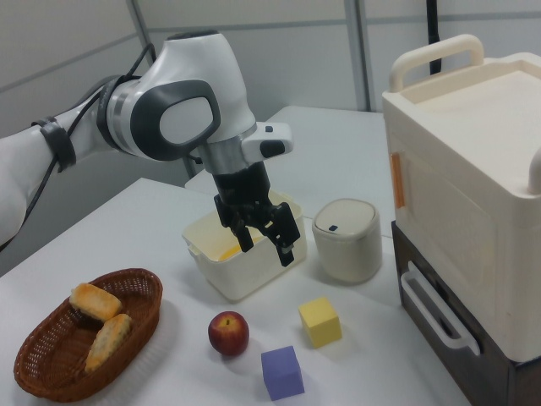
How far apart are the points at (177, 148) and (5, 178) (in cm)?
18.5
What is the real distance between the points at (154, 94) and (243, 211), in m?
0.24
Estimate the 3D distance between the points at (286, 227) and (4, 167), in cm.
35.8
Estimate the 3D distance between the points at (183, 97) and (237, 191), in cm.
16.5
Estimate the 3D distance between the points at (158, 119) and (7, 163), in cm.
16.2
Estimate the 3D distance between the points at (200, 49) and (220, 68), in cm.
3.2
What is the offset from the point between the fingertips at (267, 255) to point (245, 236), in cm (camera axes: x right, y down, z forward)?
-3.5, -2.9, 2.0
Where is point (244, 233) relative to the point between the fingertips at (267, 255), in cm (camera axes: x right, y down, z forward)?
-3.7, -3.3, 1.8
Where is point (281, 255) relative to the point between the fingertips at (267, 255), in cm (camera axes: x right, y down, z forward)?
2.0, -0.7, -5.1
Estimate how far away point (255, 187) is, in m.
0.71
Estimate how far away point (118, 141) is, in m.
0.63
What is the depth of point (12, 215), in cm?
50.3
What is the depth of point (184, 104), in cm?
59.0
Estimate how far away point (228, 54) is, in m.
0.64
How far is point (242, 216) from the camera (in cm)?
76.9
